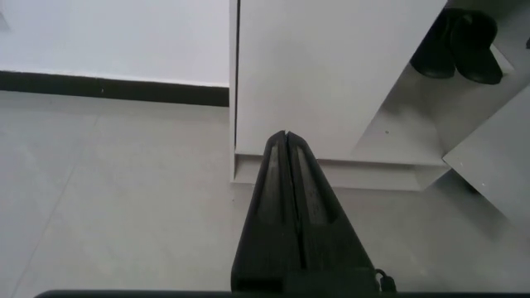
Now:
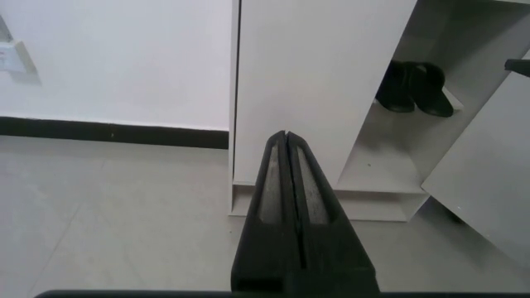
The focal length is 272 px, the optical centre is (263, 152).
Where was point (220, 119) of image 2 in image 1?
[221, 75]
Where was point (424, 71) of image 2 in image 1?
[469, 22]
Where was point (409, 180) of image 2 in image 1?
[430, 151]
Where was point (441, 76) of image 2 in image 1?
[494, 31]
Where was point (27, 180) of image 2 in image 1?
[14, 141]
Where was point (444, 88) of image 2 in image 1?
[492, 46]
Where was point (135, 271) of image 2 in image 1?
[134, 240]
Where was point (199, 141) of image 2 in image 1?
[199, 99]
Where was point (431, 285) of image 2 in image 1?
[439, 259]
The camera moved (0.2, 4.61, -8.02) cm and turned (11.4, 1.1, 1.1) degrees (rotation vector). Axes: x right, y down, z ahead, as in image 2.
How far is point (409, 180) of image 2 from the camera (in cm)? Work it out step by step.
In image 1: (430, 151)
Lens distortion: small
Without the rotation = (430, 151) rotated by (-11.4, -1.1, -1.1) degrees = (426, 202)
Parallax in y = 202 - 180 = 22 px
Pixels from centre = 202 - 152 = 50 px
Depth = (focal length * move down - pixels from centre * move ahead) / parallax = (272 * 4.61 - 50 * (-8.02)) / 22 = (1253.92 - (-401)) / 22 = 1654.92 / 22 = 75.2 cm
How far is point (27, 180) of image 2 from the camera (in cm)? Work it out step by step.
In image 1: (14, 141)
Lens distortion: small
Without the rotation = (14, 141) rotated by (-11.4, -1.1, -1.1) degrees = (1, 201)
Parallax in x = 1 - 27 = -26 px
Pixels from centre = 1 - 263 = -262 px
Depth = (focal length * move right - pixels from centre * move ahead) / parallax = (272 * 0.2 - (-262) * (-8.02)) / (-26) = (54.4 - 2101.24) / (-26) = -2046.84 / (-26) = 78.7 cm
